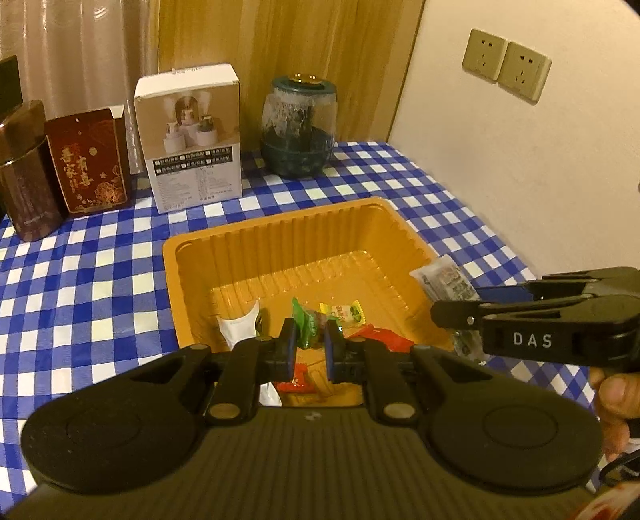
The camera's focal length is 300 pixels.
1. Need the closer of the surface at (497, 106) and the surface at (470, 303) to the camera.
the surface at (470, 303)
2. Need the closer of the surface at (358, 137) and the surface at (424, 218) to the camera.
the surface at (424, 218)
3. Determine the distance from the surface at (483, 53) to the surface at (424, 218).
about 335 millimetres
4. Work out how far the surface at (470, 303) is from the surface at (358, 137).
about 559 millimetres
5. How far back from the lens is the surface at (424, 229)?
about 451 millimetres
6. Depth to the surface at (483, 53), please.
about 376 millimetres
